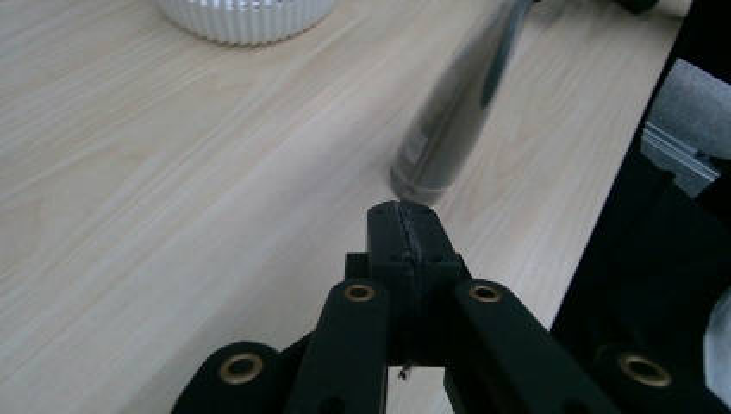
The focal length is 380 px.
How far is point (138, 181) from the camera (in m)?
0.204
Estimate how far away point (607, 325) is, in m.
0.293
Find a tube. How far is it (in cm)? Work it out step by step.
Position in the image: (457, 111)
Edge pixels: (437, 82), (488, 110)
Apparent span = √((488 - 437)² + (110 - 82)²) = 58 px
Real span ≈ 2.6 cm
Distance = focal length · real span / apparent span = 380 · 2.6 / 58 = 17.0 cm
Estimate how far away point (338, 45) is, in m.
0.280
